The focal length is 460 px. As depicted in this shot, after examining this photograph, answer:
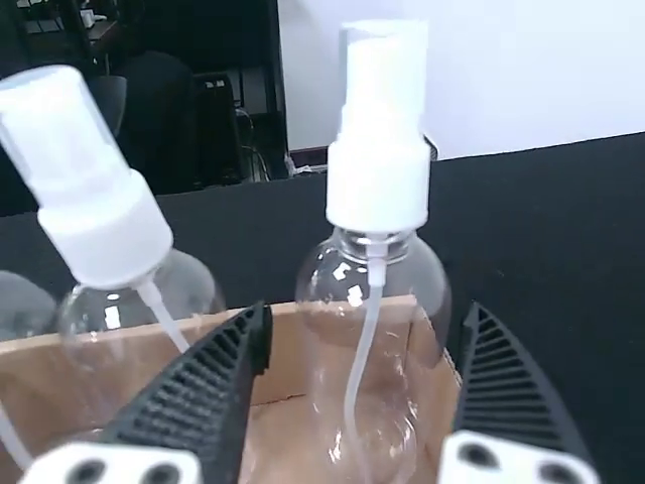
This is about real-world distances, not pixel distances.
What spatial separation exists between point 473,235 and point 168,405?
0.658ft

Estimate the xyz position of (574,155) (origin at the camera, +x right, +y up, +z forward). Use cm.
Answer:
(16.6, 5.3, 29.5)

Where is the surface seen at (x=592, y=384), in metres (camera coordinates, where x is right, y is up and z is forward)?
(0.112, -0.059, 0.185)

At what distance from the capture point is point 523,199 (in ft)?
0.876

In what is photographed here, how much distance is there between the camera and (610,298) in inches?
8.48

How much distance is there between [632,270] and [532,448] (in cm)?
19.1

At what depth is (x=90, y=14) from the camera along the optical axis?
0.858 metres

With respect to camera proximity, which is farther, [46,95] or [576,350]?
[576,350]

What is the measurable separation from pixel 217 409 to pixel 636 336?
0.641ft

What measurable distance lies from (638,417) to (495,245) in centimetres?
9.8

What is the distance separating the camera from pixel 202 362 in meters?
0.097

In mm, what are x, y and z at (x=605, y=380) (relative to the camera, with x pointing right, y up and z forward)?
(118, -57, 186)

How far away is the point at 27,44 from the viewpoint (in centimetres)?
67.5

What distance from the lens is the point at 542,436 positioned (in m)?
0.082

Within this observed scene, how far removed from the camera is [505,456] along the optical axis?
0.076 metres

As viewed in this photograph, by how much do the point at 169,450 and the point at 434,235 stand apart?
198 mm

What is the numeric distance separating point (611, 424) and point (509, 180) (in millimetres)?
150

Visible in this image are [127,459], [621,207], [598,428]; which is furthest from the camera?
[621,207]

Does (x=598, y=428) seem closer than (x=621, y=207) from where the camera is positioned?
Yes

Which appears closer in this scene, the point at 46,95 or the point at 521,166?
the point at 46,95

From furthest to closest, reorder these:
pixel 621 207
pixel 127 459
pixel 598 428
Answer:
pixel 621 207
pixel 598 428
pixel 127 459

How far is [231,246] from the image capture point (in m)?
0.248

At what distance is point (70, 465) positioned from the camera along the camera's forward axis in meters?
0.068
